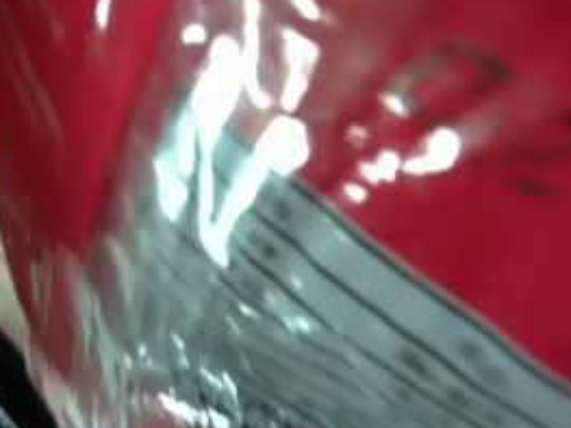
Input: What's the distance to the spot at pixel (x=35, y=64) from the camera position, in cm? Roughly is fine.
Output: approximately 8 cm
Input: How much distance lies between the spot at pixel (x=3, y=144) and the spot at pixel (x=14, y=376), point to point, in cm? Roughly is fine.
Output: approximately 35 cm
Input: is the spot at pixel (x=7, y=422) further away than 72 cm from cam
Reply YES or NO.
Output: NO
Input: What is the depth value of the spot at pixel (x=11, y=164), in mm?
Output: approximately 94 mm
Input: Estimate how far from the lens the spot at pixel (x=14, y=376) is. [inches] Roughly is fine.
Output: approximately 16 in
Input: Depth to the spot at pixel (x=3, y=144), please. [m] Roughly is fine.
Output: approximately 0.09 m
